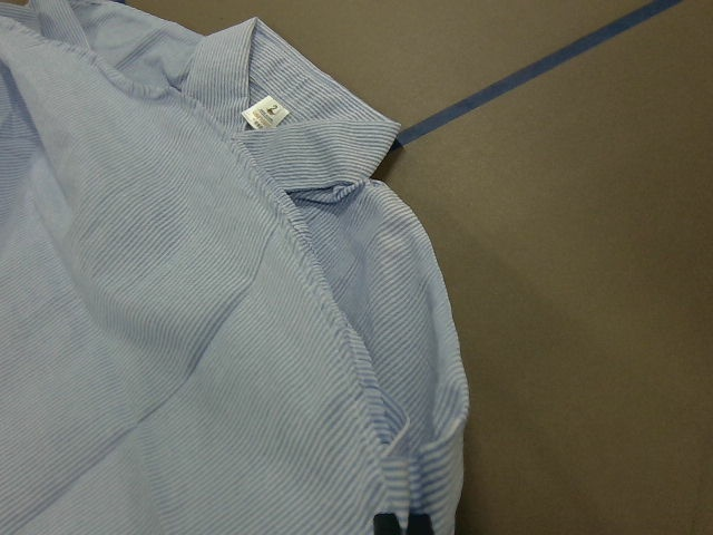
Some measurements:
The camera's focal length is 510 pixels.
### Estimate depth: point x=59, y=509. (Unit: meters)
about 0.244 m

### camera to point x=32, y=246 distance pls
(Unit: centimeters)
about 31.1 cm

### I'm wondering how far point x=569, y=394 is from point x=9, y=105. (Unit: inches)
about 14.5 in

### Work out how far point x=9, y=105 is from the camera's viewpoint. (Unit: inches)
about 12.9 in

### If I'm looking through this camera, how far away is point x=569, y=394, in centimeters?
about 22.9 cm

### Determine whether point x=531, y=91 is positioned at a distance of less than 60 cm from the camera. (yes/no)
yes

